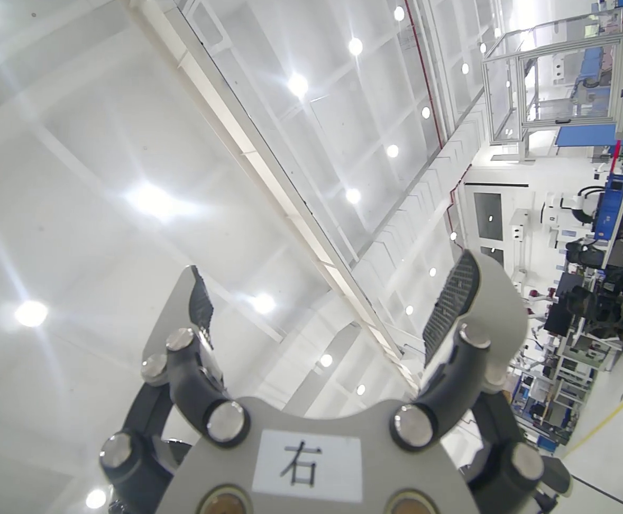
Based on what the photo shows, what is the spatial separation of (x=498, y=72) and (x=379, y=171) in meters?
3.312

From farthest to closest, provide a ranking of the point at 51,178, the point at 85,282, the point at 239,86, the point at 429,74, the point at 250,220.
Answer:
the point at 429,74, the point at 250,220, the point at 239,86, the point at 85,282, the point at 51,178

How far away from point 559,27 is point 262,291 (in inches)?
262.30

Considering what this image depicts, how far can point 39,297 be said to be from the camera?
2.304 meters

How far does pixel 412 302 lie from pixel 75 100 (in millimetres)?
6290

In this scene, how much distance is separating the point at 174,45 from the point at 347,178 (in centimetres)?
281.8

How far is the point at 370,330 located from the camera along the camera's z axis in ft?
15.246

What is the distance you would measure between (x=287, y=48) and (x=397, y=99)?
91.08 inches

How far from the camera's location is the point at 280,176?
8.919 feet

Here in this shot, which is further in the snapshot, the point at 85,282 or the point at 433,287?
the point at 433,287

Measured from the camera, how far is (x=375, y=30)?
3.664 m

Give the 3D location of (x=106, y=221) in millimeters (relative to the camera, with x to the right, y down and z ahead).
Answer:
(-2122, -366, 2504)

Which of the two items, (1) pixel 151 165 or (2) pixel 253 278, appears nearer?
(1) pixel 151 165

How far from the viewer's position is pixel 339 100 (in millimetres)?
3664

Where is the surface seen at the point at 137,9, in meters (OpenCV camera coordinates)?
(-1.546, -2.196, 1.961)

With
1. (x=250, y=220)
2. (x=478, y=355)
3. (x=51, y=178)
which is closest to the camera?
(x=478, y=355)

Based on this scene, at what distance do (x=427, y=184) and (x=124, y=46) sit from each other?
197.81 inches

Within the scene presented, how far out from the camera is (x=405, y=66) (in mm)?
4284

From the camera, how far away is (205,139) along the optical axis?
2829mm

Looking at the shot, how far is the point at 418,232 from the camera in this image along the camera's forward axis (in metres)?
5.082

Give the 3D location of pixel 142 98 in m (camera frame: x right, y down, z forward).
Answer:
(-1.705, -1.609, 2.392)

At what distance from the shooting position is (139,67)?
2310 mm

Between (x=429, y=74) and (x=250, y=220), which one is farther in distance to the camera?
(x=429, y=74)
